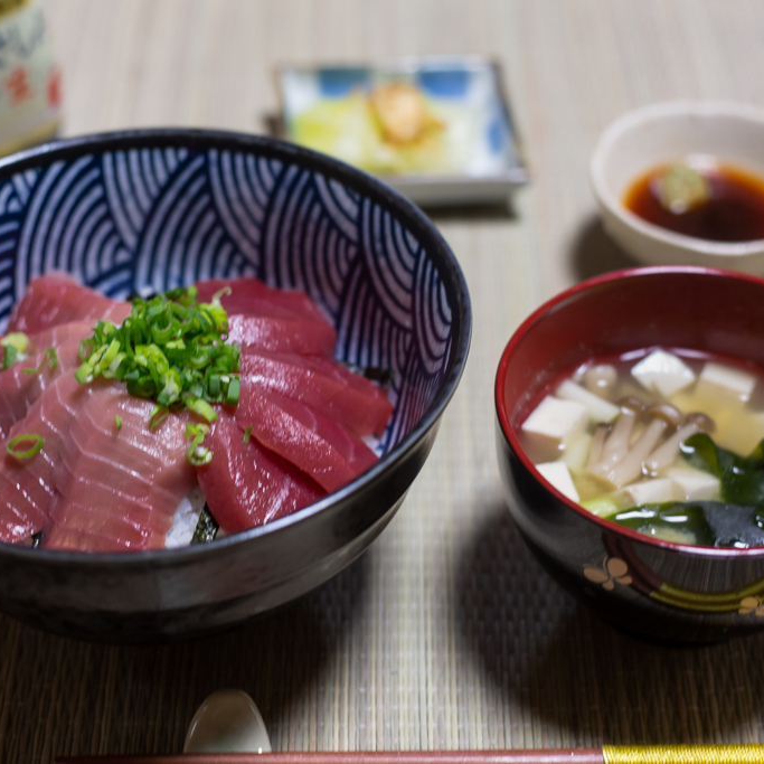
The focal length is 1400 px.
sensor-to-tofu cube seen at (556, 422) distance:
38.9cm
depth at the rectangular ceramic plate:
50.8cm
the surface at (439, 182) vs the surface at (572, 644) nearer camera:
the surface at (572, 644)
the small white dish seen at (729, 147) z distance from camera:
51.3cm
depth at the surface at (584, 645):
37.0cm
the surface at (738, 383) camera distance:
40.3cm
